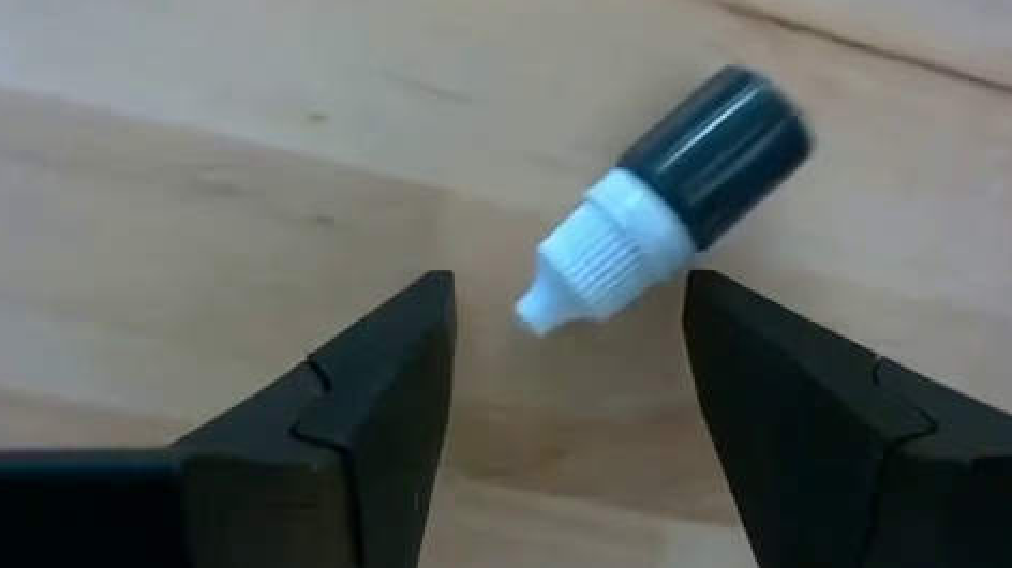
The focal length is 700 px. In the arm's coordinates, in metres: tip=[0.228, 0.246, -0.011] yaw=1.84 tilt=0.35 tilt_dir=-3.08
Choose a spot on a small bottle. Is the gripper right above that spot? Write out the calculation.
Small bottle: pixel (685, 193)
Spot straight below the gripper: (587, 306)
Gap right in the picture ≈ 0.012 m
Gap up in the picture ≈ 0.017 m
Picture right, in the arm's axes = (cos(yaw), sin(yaw)) = (cos(1.84), sin(1.84)) = (-0.266, 0.964)
Picture up, in the arm's axes = (-sin(yaw), cos(yaw)) = (-0.964, -0.266)
Move = gap right × picture right + gap up × picture up = 0.012 × (-0.266, 0.964) + 0.017 × (-0.964, -0.266) = (-0.020, 0.007) m
Target = tip + move = (0.228, 0.246) + (-0.020, 0.007) = (0.208, 0.253) m
Length of the move = √((-0.020)² + 0.007²) = 0.021 m
Lined up (within 0.02 m)? 0.021 ≥ 0.02, so no
